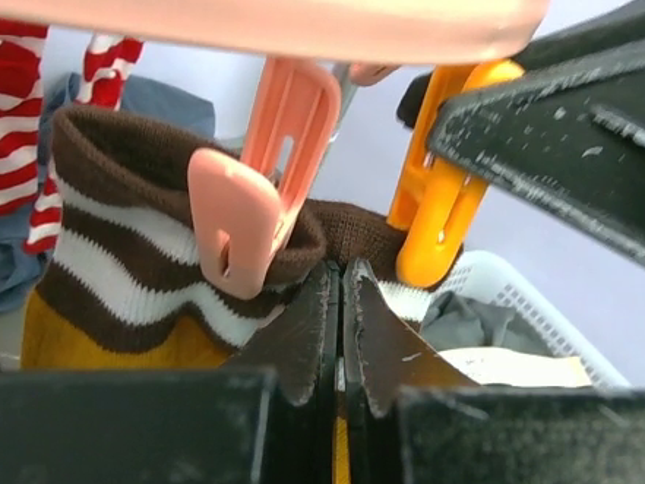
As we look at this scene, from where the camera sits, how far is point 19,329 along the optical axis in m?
0.478

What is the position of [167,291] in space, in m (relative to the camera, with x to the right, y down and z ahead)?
(-0.038, 0.012, 0.144)

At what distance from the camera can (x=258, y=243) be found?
0.126 m

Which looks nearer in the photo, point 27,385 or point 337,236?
point 27,385

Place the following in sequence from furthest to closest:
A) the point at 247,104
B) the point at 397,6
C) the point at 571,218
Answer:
the point at 247,104 → the point at 571,218 → the point at 397,6

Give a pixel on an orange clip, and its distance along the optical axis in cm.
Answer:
[448,208], 13.4 cm

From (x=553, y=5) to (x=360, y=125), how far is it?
294 mm

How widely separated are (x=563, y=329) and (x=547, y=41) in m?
0.578

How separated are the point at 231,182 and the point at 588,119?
7.9 cm

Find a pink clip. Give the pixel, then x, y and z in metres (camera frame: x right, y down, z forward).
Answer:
(246, 208), at (-0.016, -0.007, 0.121)

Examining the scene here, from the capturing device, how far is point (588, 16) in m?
0.587

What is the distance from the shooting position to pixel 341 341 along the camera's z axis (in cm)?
9.6

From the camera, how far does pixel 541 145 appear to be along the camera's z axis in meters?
0.124

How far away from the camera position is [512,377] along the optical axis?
0.573 metres

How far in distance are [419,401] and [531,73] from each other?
0.353 ft

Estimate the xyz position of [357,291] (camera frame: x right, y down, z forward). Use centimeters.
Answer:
(0.7, 1.0, 12.0)

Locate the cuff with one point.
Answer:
(133, 236)

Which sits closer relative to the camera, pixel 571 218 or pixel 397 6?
pixel 397 6

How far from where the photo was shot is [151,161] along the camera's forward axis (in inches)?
5.61

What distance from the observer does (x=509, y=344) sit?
60.5 cm
